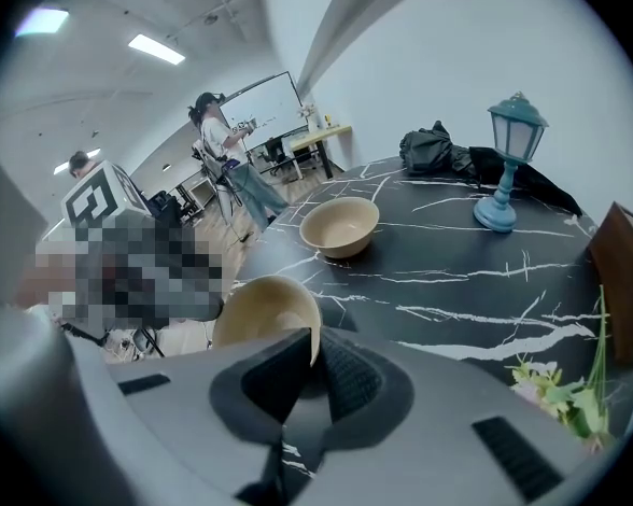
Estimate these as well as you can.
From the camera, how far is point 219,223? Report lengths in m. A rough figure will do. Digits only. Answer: 2.7
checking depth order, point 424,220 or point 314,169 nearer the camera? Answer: point 424,220
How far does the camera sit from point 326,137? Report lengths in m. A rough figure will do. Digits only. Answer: 1.3
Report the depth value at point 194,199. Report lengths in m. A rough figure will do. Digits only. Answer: 3.6
